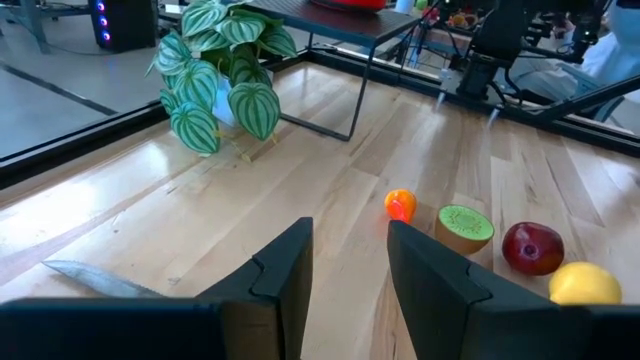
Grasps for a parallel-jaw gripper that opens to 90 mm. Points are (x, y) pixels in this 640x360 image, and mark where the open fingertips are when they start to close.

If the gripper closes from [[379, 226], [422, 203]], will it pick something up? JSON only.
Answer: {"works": true}

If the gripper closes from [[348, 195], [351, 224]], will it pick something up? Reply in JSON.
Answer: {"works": false, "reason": "misses"}

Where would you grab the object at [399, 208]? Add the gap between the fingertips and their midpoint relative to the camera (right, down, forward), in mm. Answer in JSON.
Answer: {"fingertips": [[377, 211], [420, 213]], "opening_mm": 47, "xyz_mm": [79, 30, 331]}

